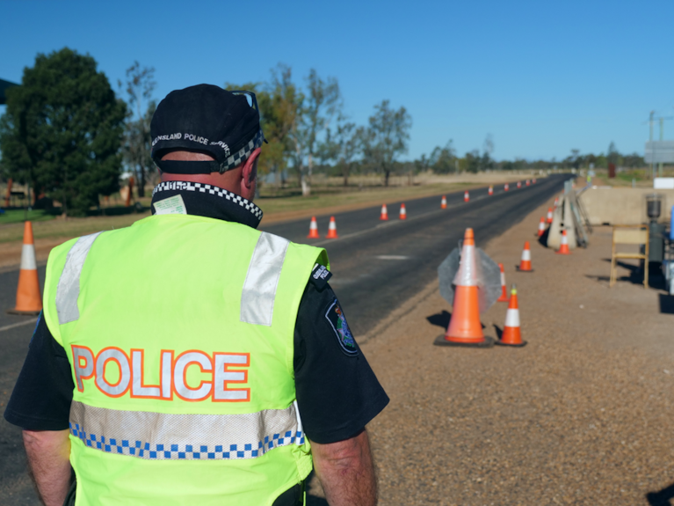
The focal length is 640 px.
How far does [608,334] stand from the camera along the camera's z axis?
24.2 feet

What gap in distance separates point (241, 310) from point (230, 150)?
0.42 meters

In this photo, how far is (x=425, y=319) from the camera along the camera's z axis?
8548 mm

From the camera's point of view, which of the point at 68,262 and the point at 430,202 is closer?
the point at 68,262

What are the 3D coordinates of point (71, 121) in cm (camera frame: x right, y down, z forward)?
(-1137, -565, 2773)

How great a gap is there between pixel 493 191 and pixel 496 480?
5445 centimetres

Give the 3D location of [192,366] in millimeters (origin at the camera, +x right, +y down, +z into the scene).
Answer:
(-328, 256, 1458)

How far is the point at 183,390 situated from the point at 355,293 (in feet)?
29.3

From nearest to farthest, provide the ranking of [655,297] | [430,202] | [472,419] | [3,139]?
1. [472,419]
2. [655,297]
3. [3,139]
4. [430,202]

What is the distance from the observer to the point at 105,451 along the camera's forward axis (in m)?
1.53

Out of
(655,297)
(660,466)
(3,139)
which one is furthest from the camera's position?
(3,139)

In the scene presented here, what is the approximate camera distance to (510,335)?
695 cm

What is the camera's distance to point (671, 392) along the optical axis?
535cm

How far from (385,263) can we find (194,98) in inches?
483

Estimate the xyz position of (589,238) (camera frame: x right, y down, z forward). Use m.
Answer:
(6.90, -0.38, 17.52)

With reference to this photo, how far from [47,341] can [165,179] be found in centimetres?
50

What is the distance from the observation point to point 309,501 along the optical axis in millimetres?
3727

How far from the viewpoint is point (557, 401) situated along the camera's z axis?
5192 millimetres

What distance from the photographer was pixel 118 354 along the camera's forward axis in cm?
150

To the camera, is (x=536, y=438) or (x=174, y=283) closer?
(x=174, y=283)

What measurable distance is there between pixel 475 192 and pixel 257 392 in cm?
5450

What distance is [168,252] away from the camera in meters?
1.50

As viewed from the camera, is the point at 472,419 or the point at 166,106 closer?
the point at 166,106
